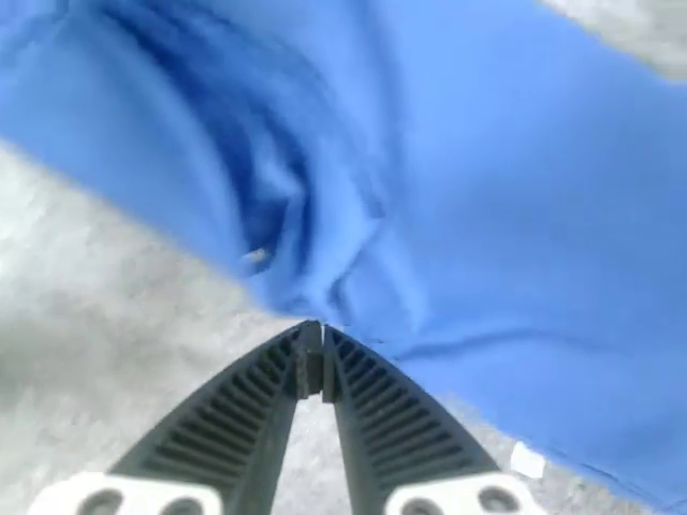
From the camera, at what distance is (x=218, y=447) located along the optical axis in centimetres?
8.6

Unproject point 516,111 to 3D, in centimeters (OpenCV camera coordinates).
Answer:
(5.9, -5.3, 17.7)

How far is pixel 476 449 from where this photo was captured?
87mm

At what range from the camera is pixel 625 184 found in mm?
184

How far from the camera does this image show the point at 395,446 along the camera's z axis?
3.46 inches

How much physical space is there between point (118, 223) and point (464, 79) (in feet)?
0.466

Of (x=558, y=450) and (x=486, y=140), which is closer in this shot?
(x=486, y=140)

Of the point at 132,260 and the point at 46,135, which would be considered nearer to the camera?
the point at 46,135

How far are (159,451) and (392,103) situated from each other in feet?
0.450

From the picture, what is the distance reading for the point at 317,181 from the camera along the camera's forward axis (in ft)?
0.607

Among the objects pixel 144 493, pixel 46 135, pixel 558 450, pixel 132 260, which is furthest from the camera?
pixel 558 450

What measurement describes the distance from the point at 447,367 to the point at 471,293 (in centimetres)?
3.5

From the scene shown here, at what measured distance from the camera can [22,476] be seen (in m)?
0.224

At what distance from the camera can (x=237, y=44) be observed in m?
0.169

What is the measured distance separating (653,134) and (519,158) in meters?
0.049

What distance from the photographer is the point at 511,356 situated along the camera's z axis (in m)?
0.206

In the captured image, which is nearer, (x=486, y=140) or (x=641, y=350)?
(x=486, y=140)

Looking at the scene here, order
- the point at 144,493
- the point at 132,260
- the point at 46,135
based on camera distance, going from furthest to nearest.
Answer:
the point at 132,260, the point at 46,135, the point at 144,493

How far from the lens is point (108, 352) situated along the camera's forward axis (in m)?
0.208

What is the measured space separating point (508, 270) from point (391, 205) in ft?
0.179

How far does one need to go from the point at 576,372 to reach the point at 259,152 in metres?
0.161

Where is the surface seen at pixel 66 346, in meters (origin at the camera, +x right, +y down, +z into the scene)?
(-0.122, 0.037, 0.206)

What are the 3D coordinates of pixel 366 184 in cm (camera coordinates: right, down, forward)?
(0.5, -2.8, 18.5)
